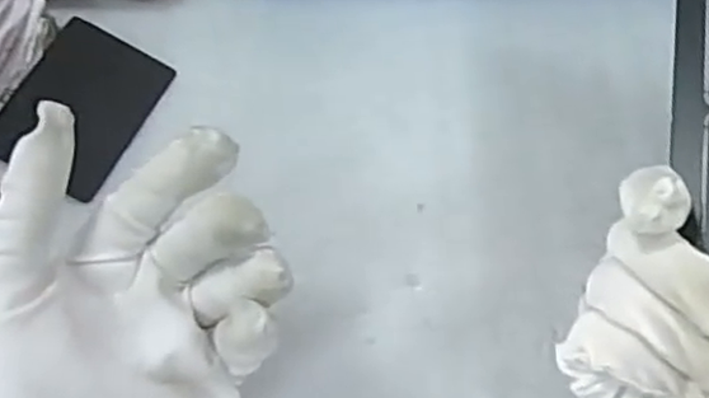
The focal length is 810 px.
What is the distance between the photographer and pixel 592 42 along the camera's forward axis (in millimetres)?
410

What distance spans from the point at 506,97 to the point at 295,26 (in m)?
0.118

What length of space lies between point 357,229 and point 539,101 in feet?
0.373

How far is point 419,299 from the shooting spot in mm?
355

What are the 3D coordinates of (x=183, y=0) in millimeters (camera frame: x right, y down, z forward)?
(-92, -108, 437)

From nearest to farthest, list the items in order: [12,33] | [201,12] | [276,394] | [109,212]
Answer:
[109,212] < [276,394] < [12,33] < [201,12]

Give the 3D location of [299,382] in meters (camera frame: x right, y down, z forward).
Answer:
(-0.022, 0.073, 0.339)

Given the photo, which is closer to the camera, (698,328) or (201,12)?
(698,328)

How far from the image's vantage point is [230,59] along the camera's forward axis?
1.368 feet

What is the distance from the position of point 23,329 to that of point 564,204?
23.2cm

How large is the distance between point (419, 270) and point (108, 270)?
0.134 metres

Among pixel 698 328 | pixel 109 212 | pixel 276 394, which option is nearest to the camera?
pixel 698 328

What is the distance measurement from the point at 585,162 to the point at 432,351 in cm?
11.9

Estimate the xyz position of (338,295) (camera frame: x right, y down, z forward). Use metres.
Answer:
(-0.006, 0.041, 0.357)

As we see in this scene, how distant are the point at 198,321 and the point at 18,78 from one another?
170 millimetres

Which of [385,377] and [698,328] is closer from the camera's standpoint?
[698,328]

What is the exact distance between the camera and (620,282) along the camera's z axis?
0.275 m

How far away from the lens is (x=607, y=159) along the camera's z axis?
38.3 cm

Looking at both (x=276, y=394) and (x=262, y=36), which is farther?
(x=262, y=36)

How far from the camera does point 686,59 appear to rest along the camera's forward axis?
306 mm

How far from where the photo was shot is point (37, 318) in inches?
10.53

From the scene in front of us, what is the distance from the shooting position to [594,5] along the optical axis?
420 millimetres

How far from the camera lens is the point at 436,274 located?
0.359m
